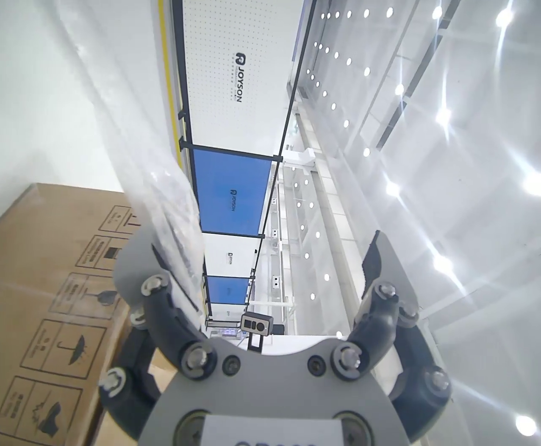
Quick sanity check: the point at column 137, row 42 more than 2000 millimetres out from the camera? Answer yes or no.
No
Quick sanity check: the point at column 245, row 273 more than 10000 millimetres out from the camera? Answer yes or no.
No
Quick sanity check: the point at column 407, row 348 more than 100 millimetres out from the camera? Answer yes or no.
No
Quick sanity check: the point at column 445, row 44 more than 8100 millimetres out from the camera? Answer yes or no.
No
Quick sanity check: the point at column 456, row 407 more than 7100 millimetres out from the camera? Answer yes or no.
No
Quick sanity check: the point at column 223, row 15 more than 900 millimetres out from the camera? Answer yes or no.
Yes
